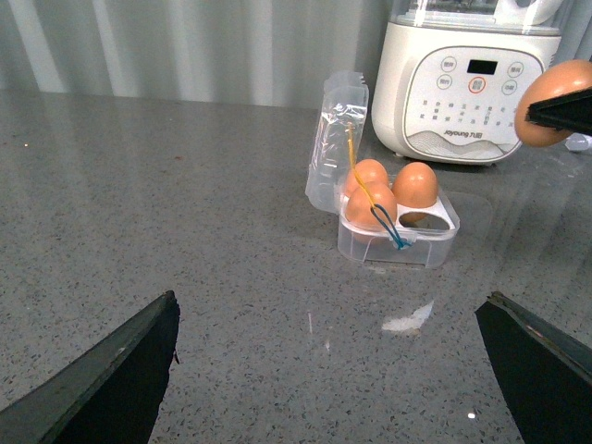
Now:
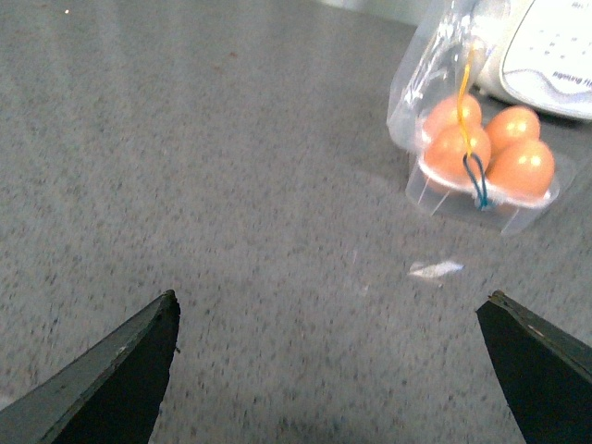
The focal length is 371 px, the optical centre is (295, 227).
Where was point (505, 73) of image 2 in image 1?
[408, 137]
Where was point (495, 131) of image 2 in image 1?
[401, 184]
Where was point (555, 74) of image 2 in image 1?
[447, 132]
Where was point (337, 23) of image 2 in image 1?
[269, 119]
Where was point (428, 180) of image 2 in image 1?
[353, 234]
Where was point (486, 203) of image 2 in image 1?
[401, 243]
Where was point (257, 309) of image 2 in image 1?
[209, 370]
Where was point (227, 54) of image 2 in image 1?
[172, 158]
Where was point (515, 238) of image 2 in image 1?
[438, 269]
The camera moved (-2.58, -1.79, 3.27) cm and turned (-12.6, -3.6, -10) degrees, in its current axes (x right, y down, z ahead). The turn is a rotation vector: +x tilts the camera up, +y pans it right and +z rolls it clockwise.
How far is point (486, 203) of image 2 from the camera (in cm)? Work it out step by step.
In image 1: (401, 243)
Lens distortion: small
Corrected for the turn = (401, 243) rotated by (12.6, 3.6, 10) degrees = (430, 182)
Parallax in x = 430 - 486 = -56 px
Pixels from centre = 430 - 295 = 135 px
Depth = (focal length * move right - pixels from centre * move ahead) / parallax = (371 * (-2.58) - 135 * 3.27) / (-56) = (-957.18 - 441.45) / (-56) = -1398.63 / (-56) = 25.0 cm
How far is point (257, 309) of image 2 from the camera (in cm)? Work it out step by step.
In image 1: (209, 370)
Lens distortion: small
Corrected for the turn = (209, 370) rotated by (12.6, 3.6, 10) degrees = (222, 268)
Parallax in y = 268 - 309 = -41 px
Pixels from centre = 268 - 227 = 41 px
Depth = (focal length * move down - pixels from centre * move ahead) / parallax = (371 * (-1.79) - 41 * 3.27) / (-41) = (-664.09 - 134.07) / (-41) = -798.16 / (-41) = 19.5 cm
